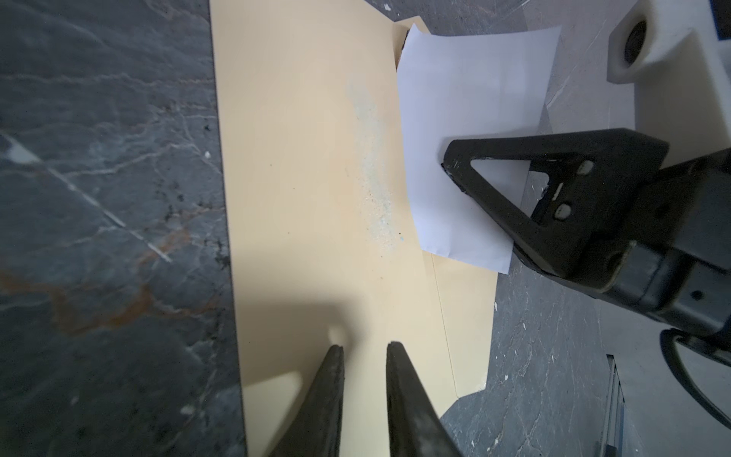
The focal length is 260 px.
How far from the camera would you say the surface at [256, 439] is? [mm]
76
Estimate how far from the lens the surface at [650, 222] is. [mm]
95
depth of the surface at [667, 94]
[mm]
119
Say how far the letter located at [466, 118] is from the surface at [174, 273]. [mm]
154
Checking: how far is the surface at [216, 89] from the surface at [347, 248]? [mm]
72
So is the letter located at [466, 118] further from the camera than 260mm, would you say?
Nope.
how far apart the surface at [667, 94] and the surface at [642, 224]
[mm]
70
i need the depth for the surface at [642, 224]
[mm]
97
